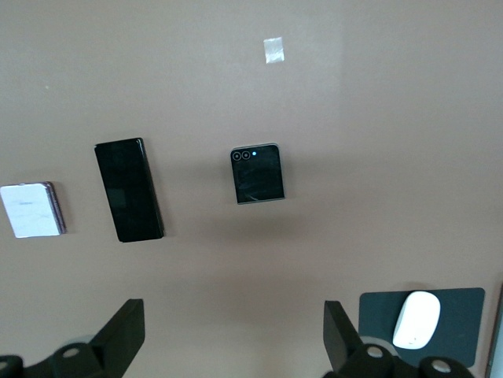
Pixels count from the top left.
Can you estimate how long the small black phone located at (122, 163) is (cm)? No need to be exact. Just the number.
16
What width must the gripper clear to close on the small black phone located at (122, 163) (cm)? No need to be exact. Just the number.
8
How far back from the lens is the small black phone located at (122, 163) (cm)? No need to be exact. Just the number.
45
